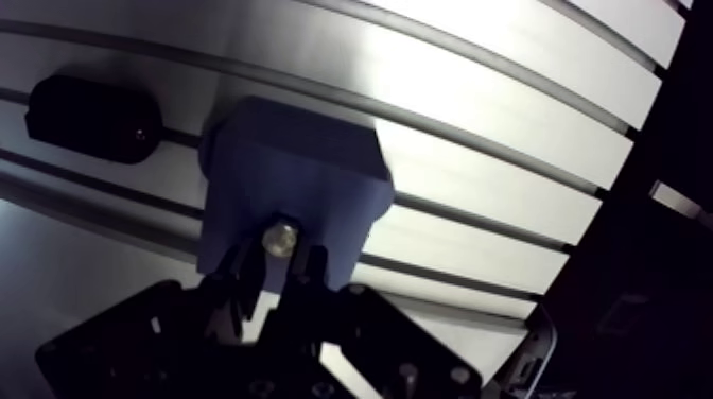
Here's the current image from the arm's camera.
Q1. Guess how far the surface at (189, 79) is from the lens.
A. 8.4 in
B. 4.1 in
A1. A

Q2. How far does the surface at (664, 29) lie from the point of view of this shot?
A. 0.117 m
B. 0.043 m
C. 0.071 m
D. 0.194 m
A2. D

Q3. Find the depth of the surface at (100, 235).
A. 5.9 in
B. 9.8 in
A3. B

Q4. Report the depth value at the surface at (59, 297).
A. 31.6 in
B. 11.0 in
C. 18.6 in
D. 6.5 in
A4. B

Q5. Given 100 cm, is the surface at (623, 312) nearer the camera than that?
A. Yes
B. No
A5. B

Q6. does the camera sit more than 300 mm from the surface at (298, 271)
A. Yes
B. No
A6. B

